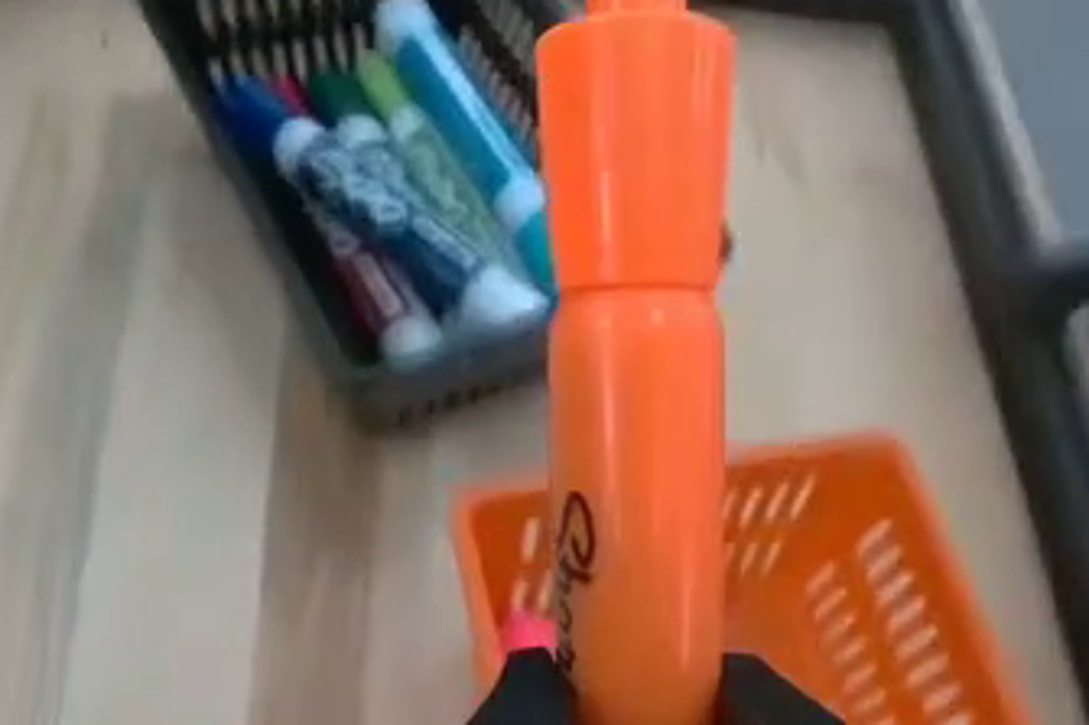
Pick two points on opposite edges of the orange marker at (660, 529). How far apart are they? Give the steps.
True size ~ 1.5 cm
Opposite edges: (551, 529), (720, 529)
Apparent size = 720 - 551 = 169 px
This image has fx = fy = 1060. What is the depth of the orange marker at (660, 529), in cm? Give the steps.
Distance = focal length * true size / apparent size = 1060 * 1.5 / 169 = 9.4 cm
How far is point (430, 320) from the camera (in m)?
0.295
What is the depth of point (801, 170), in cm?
37.5
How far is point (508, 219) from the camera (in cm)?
30.2
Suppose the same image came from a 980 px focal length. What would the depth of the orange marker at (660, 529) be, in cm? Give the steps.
Distance = focal length * true size / apparent size = 980 * 1.5 / 169 = 8.7 cm
